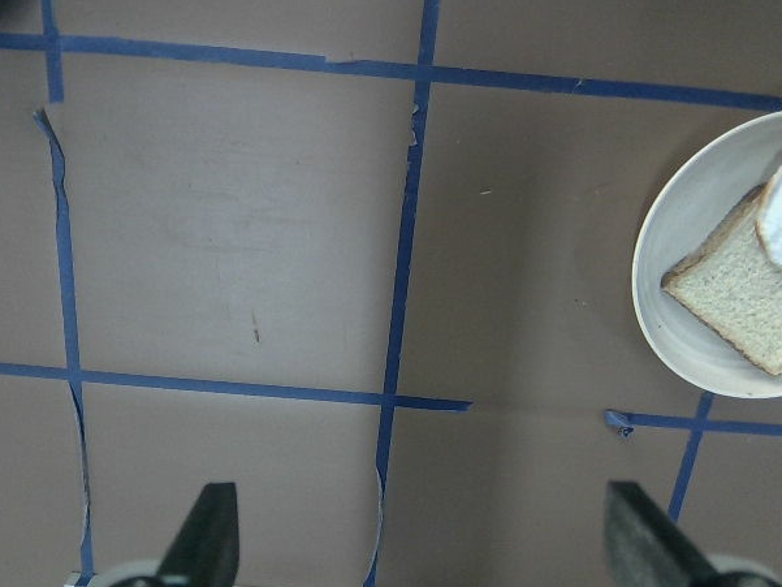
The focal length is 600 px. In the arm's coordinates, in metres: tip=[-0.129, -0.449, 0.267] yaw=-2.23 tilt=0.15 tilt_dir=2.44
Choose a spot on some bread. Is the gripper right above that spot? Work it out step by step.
Bread: at (728, 281)
Where the gripper would land: (390, 259)
Gap right in the picture ≈ 0.228 m
Gap up in the picture ≈ -0.014 m
Picture right, in the arm's axes = (cos(yaw), sin(yaw)) = (cos(-2.23), sin(-2.23)) = (-0.612, -0.790)
Picture up, in the arm's axes = (-sin(yaw), cos(yaw)) = (0.790, -0.612)
Move = gap right × picture right + gap up × picture up = 0.228 × (-0.612, -0.790) + (-0.014) × (0.790, -0.612) = (-0.151, -0.172) m
Goal = tip + move = (-0.129, -0.449) + (-0.151, -0.172) = (-0.280, -0.621) m
Distance to move = √((-0.151)² + (-0.172)²) = 0.229 m
Lined up (within 0.02 m)? 0.229 ≥ 0.02, so no
